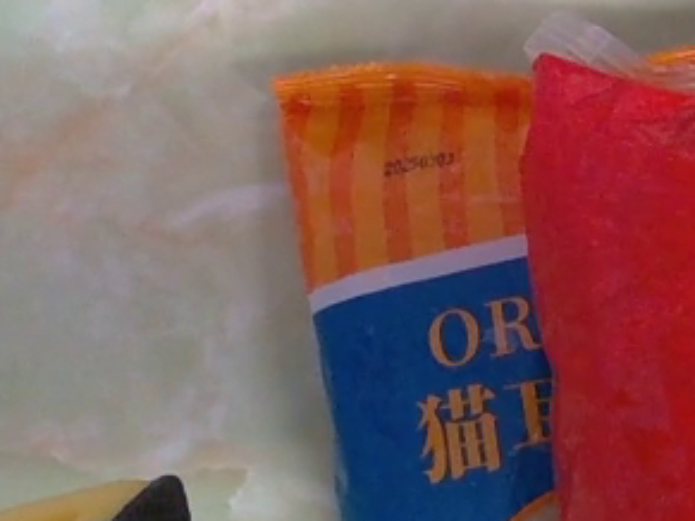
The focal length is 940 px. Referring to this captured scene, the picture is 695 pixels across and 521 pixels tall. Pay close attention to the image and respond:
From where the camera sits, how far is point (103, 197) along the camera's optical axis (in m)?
0.228

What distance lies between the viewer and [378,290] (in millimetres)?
187

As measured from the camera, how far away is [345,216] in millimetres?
197

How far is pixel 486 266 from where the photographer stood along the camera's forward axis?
179mm

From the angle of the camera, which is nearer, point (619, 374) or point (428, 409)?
point (619, 374)

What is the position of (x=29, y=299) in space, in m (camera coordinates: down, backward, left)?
(0.008, -0.221, 0.069)

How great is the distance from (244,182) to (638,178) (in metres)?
0.111

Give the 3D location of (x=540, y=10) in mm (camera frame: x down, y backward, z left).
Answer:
(-68, -249, -53)

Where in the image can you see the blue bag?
(445, 515)

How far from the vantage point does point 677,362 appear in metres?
0.138

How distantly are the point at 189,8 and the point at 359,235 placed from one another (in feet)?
0.283

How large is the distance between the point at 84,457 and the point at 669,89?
14.3 centimetres

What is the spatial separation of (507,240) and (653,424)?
0.171 feet

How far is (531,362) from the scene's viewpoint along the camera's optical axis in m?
0.170

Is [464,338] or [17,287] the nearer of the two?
[464,338]

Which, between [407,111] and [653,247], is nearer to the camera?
[653,247]

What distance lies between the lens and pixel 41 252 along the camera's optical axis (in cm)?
22.4

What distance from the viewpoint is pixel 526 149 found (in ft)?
0.517
